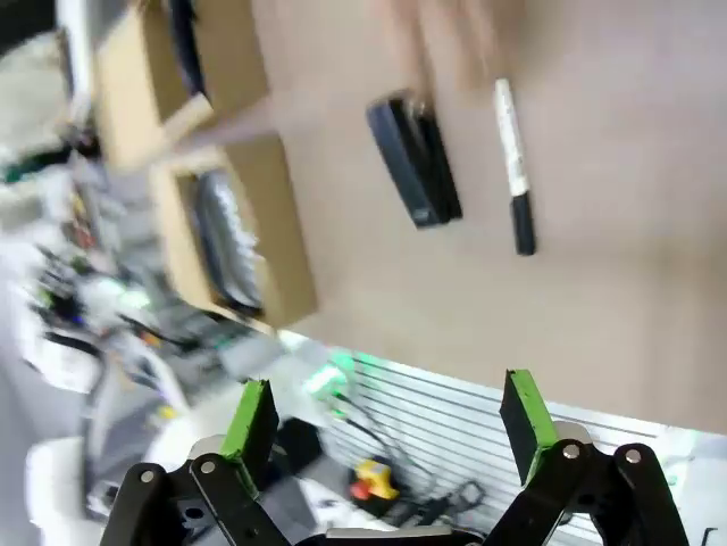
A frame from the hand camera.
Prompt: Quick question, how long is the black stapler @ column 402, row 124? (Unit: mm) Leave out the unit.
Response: 113

